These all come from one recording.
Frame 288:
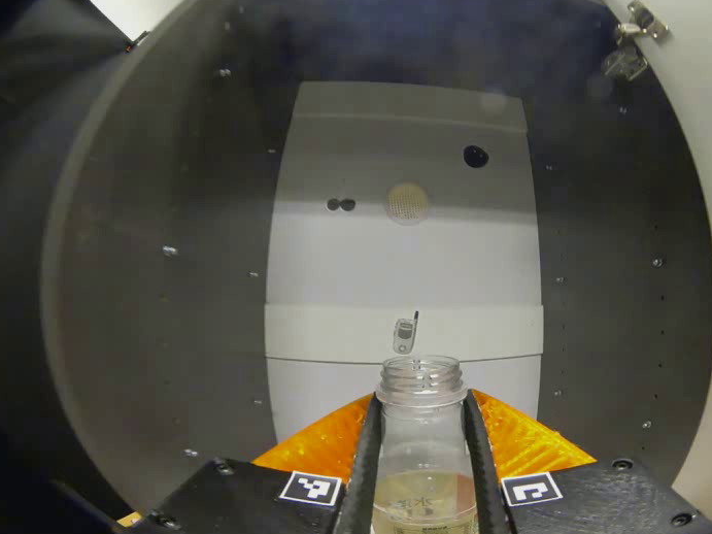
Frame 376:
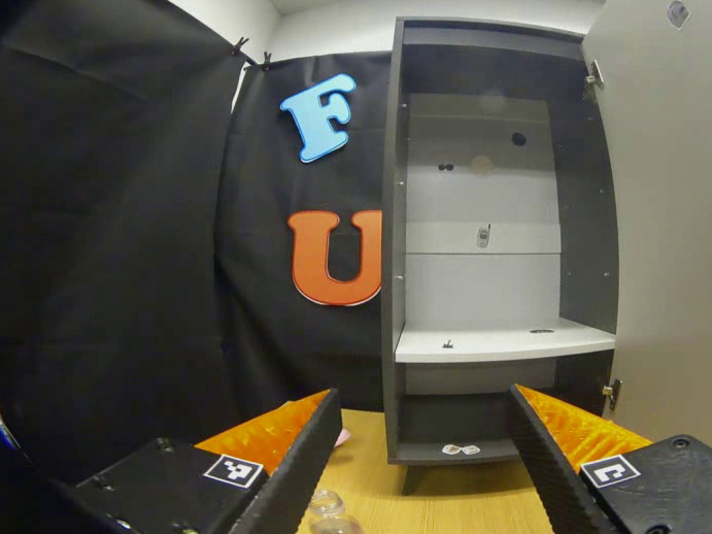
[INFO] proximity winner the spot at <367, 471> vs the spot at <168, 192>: spot at <367, 471>
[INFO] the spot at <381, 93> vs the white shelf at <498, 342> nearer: white shelf at <498, 342>
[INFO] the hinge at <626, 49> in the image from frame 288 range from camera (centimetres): 15
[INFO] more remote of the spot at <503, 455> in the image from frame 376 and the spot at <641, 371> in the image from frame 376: spot at <503, 455> in the image from frame 376
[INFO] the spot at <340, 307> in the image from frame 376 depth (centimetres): 90
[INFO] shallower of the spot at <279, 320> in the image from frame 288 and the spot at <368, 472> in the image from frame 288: spot at <368, 472> in the image from frame 288
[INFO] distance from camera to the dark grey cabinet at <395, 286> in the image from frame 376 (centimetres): 43
